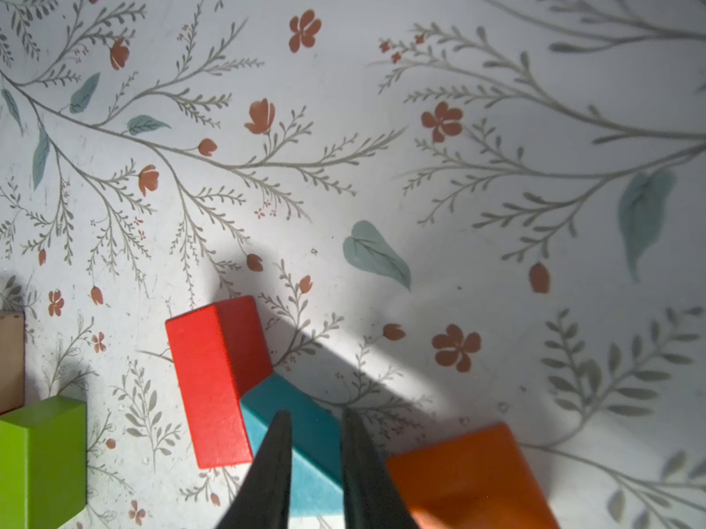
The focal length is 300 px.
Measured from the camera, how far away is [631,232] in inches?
4.19

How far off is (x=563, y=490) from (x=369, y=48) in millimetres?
169

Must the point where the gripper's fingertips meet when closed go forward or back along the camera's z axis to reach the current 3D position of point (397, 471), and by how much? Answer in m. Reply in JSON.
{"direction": "forward", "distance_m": 0.017}

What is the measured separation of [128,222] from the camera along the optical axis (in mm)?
155

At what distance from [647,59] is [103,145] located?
24.7cm

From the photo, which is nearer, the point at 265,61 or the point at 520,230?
the point at 520,230

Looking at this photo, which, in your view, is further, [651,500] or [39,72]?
[39,72]

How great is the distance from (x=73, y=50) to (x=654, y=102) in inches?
11.26

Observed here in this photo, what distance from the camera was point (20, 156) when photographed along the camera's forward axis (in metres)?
0.176

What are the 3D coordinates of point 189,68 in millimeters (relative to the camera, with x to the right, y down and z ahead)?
(-86, -95, 144)

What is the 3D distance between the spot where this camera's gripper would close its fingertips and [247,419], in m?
0.030

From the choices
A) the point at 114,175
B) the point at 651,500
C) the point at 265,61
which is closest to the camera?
the point at 651,500

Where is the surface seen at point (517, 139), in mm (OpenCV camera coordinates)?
(57, -42, 113)

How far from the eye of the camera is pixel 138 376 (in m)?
0.154

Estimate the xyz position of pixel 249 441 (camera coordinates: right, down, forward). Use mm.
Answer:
(-40, 62, 108)

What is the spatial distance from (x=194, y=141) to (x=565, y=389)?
0.608ft

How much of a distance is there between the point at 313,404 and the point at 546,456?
3.36 inches

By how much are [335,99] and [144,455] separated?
0.201 m

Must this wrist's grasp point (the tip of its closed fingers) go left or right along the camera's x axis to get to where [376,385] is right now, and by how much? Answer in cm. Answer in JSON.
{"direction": "right", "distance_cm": 2.0}

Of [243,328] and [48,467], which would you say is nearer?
[243,328]

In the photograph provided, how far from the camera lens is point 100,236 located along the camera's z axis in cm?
16.0

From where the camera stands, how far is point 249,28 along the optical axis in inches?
5.35

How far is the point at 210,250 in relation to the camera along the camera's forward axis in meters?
0.142

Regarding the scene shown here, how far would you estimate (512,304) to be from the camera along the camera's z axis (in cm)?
11.4

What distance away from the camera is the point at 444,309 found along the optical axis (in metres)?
0.119

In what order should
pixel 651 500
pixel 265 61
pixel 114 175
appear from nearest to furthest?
pixel 651 500 → pixel 265 61 → pixel 114 175

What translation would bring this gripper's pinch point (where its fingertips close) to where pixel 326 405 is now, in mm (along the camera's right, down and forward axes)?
(-1, 8, 34)
